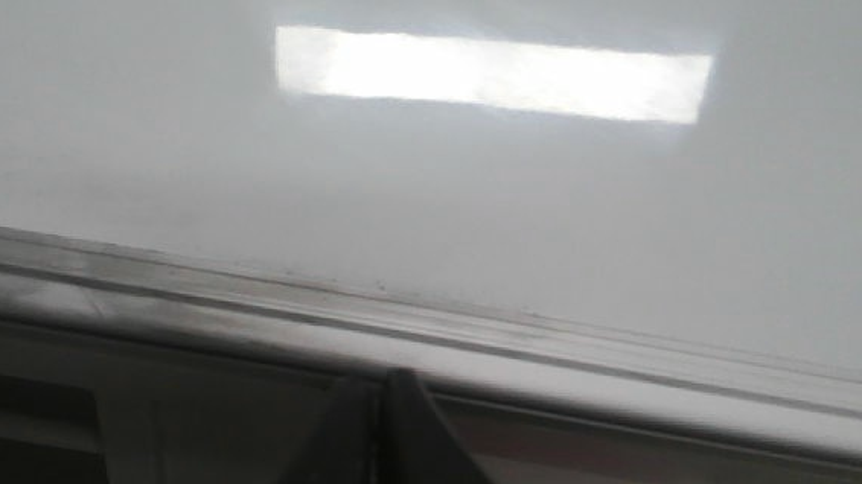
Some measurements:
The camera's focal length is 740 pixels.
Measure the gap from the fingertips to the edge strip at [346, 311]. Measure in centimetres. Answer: 6.5 centimetres from the fingertips.
